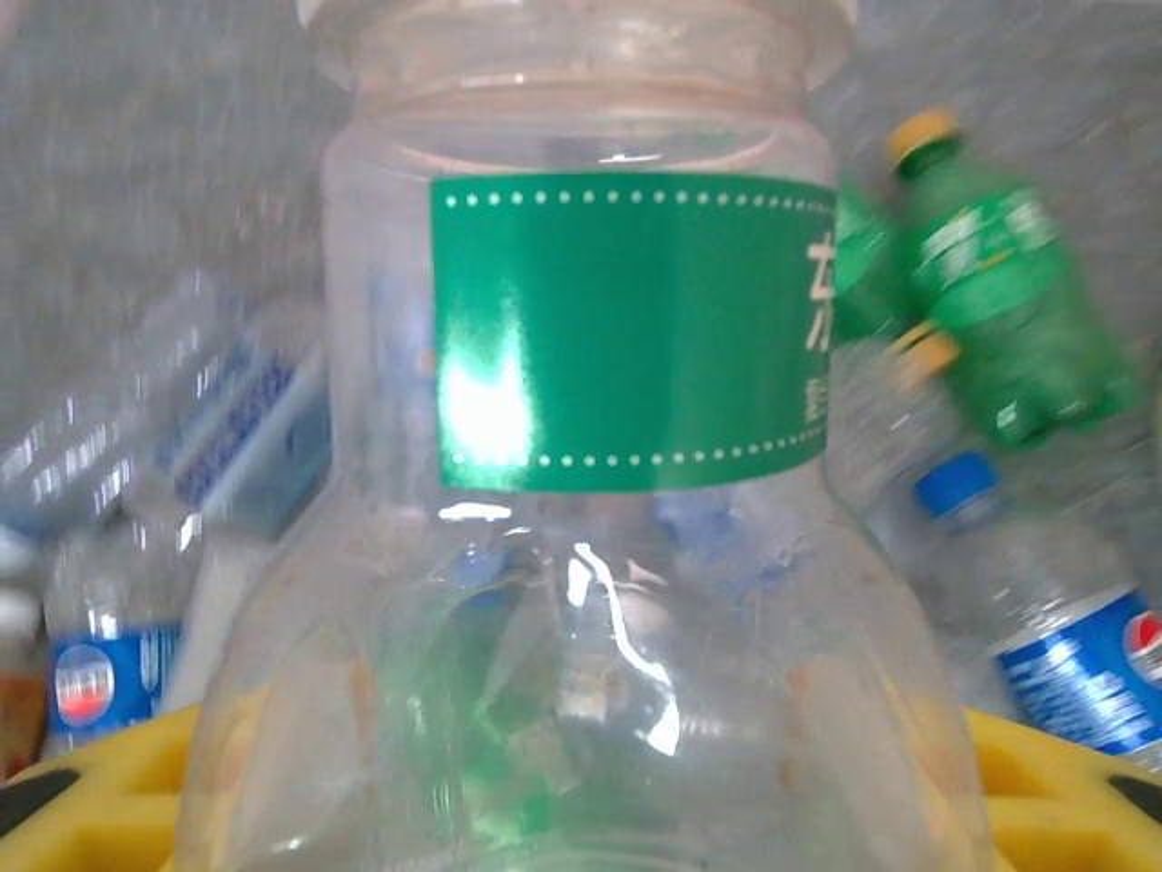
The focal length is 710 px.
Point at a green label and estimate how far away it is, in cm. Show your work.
Pixel: (990, 255)
Opposite edges: (962, 210), (1011, 307)
Size in pixels = sqrt((1011 - 962)**2 + (307 - 210)**2) = 109 px
Actual size ~ 4.6 cm
Depth = focal length * actual size / size in pixels = 710 * 4.6 / 109 = 30.0 cm
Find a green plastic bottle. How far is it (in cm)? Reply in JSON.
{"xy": [1043, 367], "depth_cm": 27.8}
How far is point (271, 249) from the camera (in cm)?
42.7
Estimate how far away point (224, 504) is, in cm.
32.1
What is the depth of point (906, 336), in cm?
29.9
